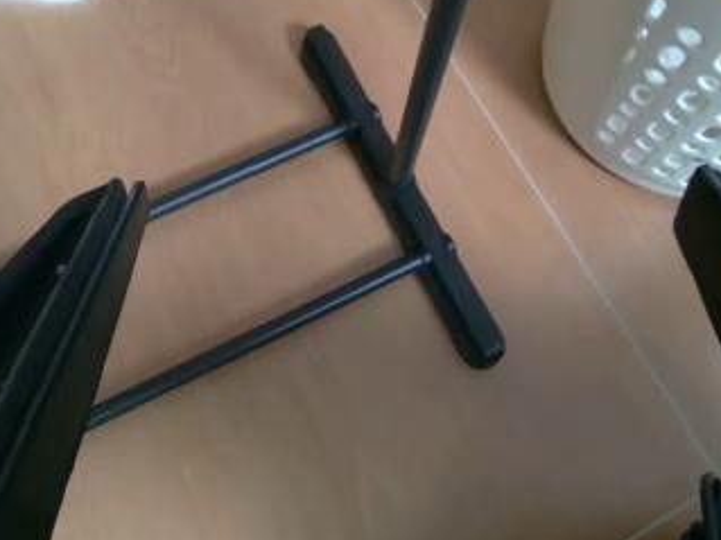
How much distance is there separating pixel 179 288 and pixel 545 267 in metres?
0.373

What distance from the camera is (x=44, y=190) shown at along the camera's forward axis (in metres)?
0.754

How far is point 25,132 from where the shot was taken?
770mm

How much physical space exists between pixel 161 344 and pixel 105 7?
1.296 feet

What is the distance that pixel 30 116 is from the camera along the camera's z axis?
2.545 feet

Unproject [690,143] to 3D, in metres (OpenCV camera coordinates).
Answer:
(0.295, -0.114, 0.659)

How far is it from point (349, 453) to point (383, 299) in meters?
0.153

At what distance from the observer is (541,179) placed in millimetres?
797

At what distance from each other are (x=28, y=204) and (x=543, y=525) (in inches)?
23.42

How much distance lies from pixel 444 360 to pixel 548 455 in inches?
5.21

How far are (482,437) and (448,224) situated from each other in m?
0.217

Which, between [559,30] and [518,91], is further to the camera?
[518,91]

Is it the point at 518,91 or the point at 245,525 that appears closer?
the point at 245,525

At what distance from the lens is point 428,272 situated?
0.741 metres

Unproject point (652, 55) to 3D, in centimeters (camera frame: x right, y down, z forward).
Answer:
(23.4, -17.3, 58.7)

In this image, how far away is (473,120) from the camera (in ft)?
2.663

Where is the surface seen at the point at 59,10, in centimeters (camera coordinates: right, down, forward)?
(-34.0, -29.4, 81.5)

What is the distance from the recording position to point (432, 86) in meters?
0.552

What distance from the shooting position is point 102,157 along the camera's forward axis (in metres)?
0.770

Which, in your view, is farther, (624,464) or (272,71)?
(272,71)

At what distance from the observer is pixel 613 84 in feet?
2.166
